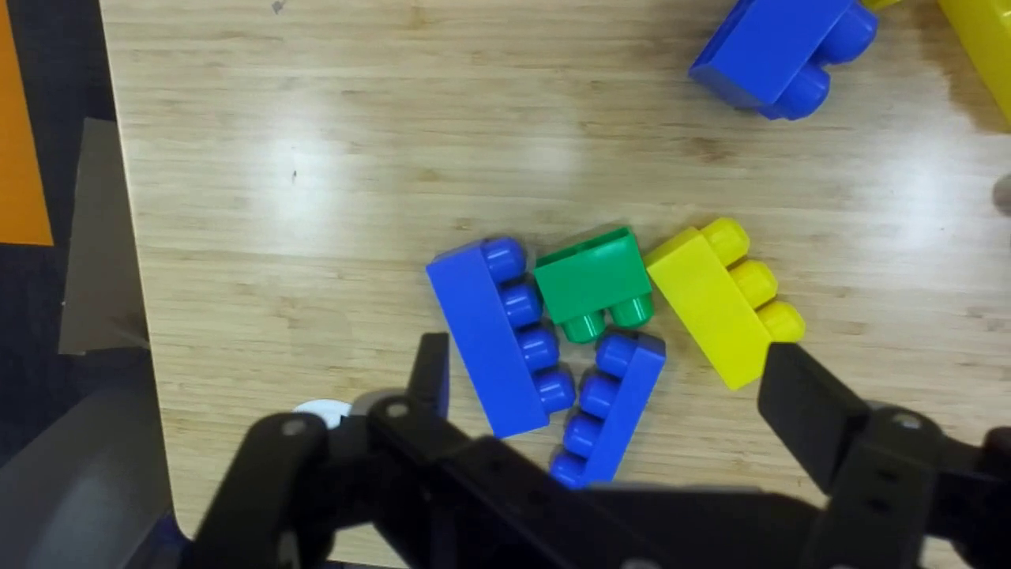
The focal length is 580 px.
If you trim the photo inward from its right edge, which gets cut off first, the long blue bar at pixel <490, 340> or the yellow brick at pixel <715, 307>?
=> The yellow brick.
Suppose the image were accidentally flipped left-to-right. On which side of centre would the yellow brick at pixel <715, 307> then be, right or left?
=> Left.
